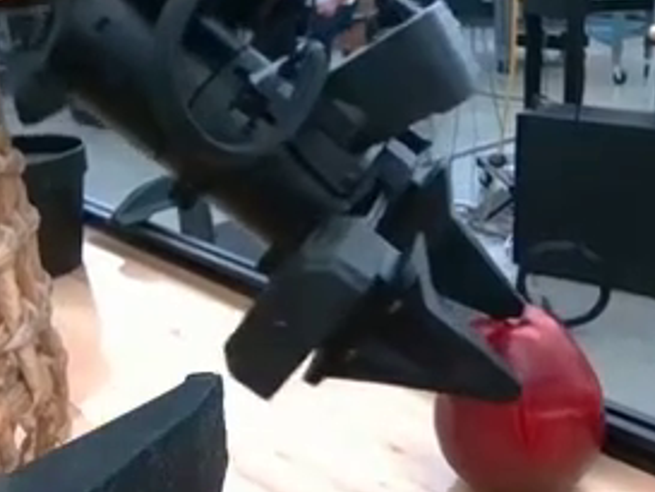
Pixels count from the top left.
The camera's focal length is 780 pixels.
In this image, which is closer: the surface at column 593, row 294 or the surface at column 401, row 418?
That would be the surface at column 401, row 418.
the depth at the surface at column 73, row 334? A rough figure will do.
55cm from the camera.
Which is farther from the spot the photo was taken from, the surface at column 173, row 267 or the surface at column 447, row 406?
The surface at column 173, row 267, I'd say.
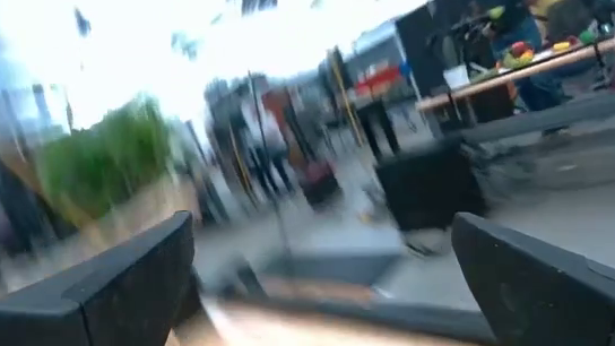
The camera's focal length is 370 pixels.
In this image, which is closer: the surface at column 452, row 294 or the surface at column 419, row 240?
That would be the surface at column 452, row 294.
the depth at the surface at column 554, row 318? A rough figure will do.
7cm from the camera.
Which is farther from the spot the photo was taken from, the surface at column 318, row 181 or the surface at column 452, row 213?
The surface at column 318, row 181, I'd say.
